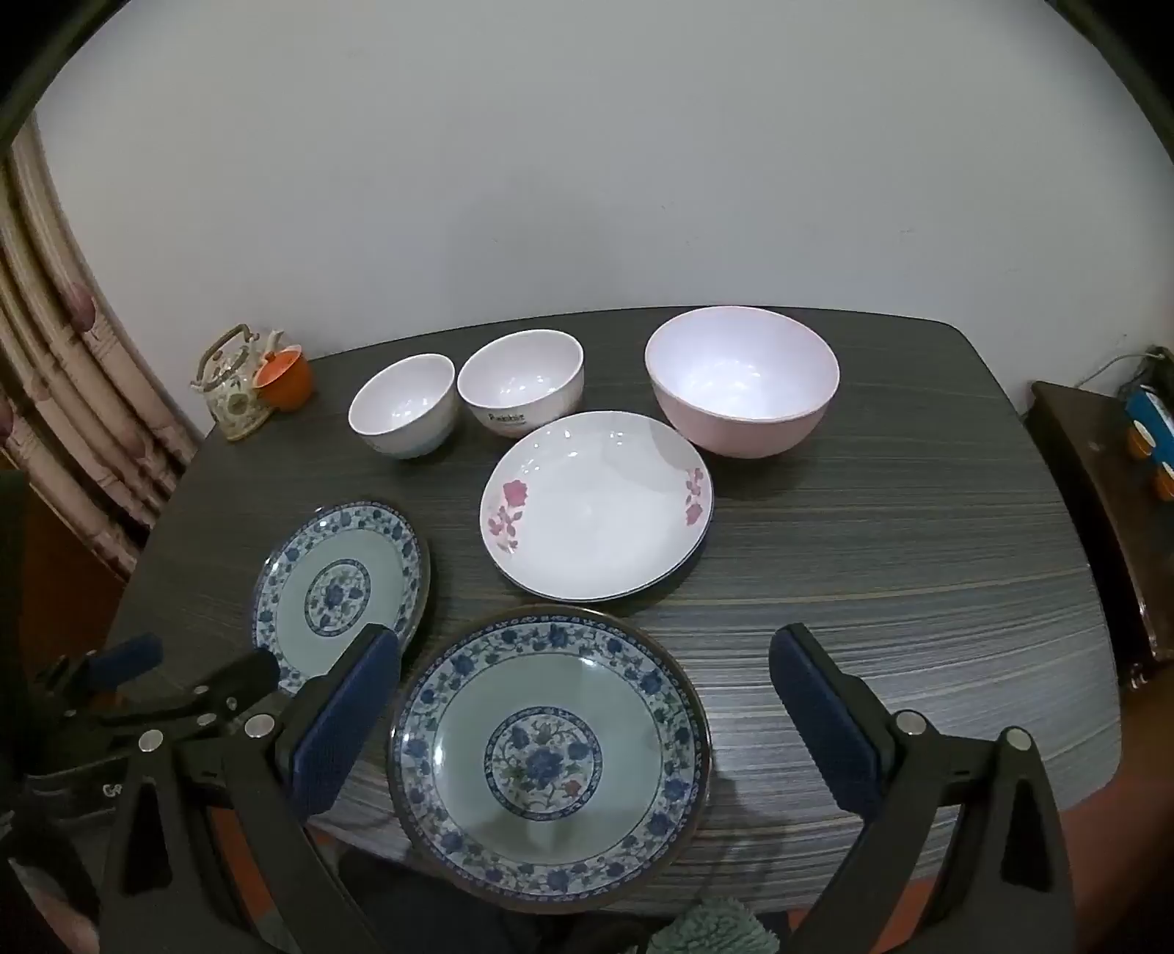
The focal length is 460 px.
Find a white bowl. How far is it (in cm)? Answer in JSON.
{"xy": [523, 379], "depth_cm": 43.8}
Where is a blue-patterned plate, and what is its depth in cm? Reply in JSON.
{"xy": [548, 746], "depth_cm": 25.1}
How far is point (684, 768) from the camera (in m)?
0.222
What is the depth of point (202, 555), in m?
0.413
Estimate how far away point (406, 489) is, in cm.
41.2
